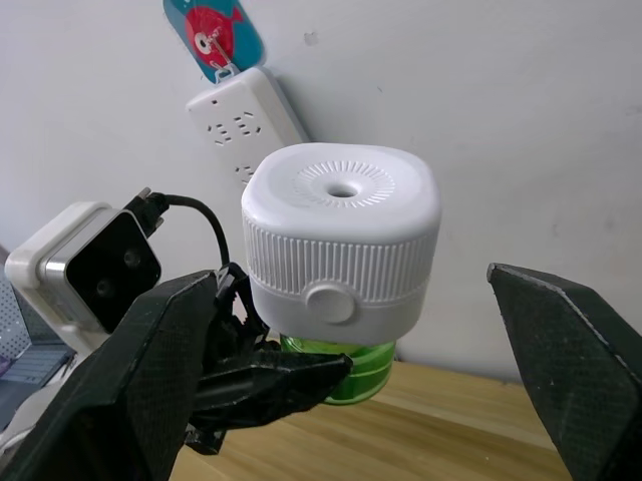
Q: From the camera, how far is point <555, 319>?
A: 7.5 centimeters
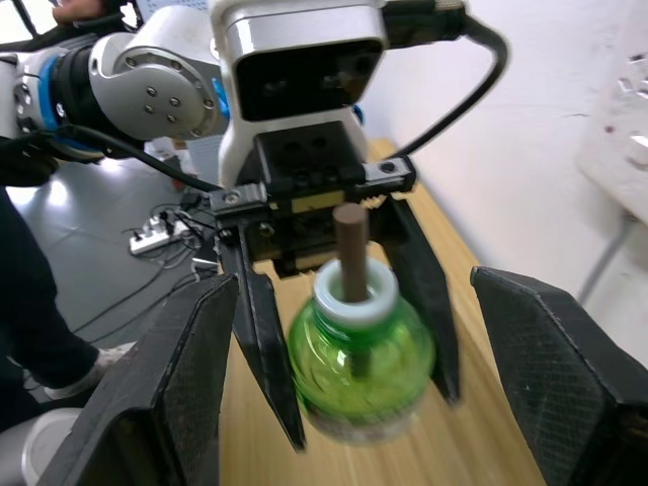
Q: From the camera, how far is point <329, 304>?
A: 10.4 centimeters
